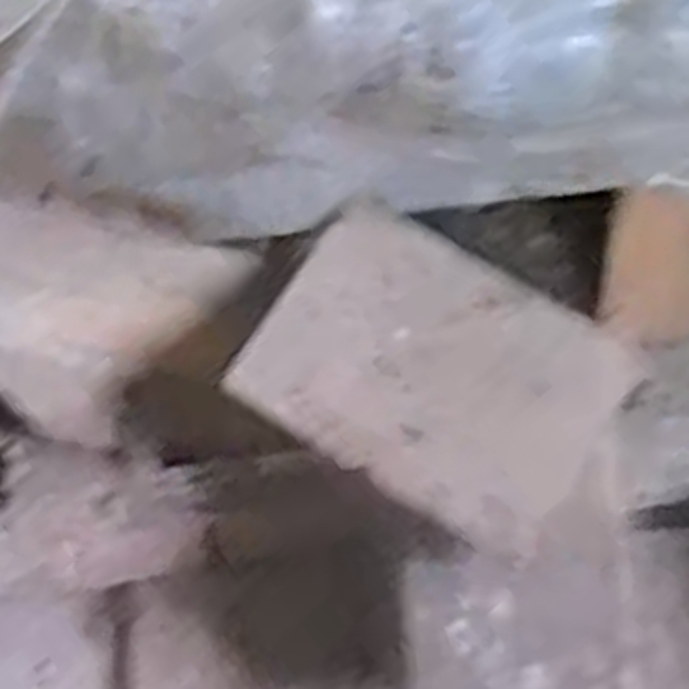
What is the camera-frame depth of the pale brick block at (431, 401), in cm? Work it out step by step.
Opposite edges: (273, 301), (622, 508)
True size parallel to the image plane ≈ 30.9 cm
Size in the image = √((622 - 273)² + (508 - 301)²) = 406 px
Focal length ≈ 1340 px
Depth = focal length · true size / size in the image = 1340 · 30.9 / 406 = 102.0 cm
